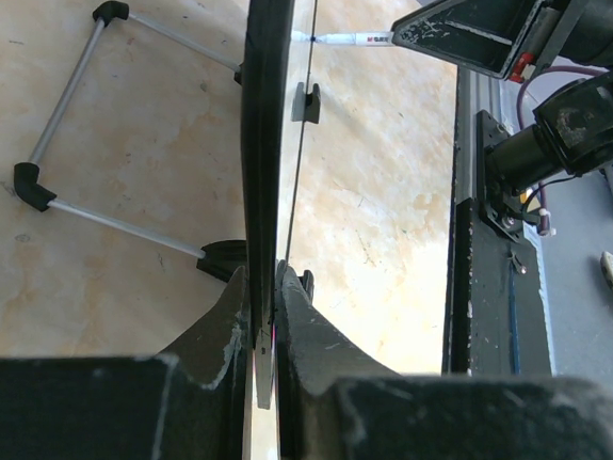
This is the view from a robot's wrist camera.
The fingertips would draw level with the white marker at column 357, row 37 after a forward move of 24.2cm.
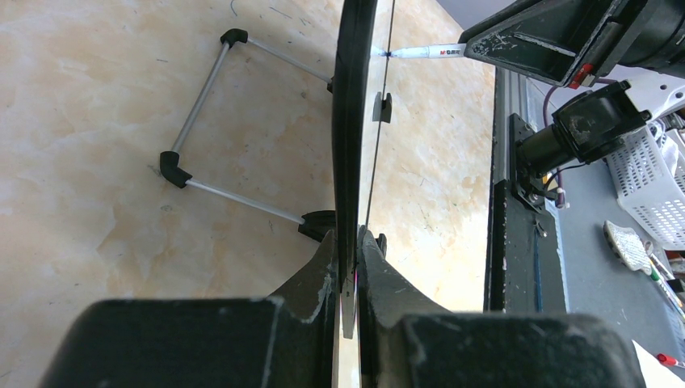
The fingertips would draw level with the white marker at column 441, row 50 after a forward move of 17.7cm.
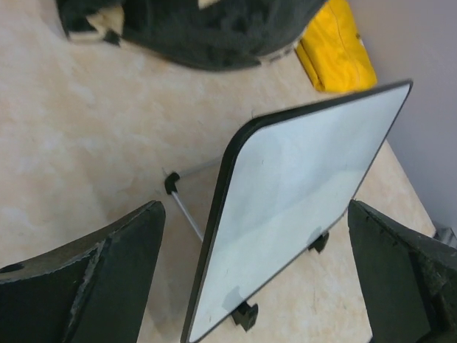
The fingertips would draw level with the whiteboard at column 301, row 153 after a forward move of 6.8cm.
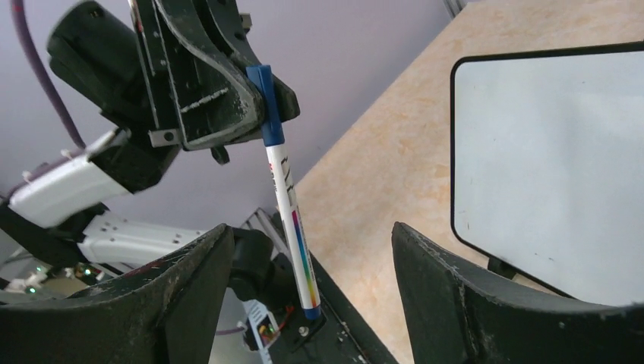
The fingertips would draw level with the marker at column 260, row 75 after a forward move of 6.4cm.
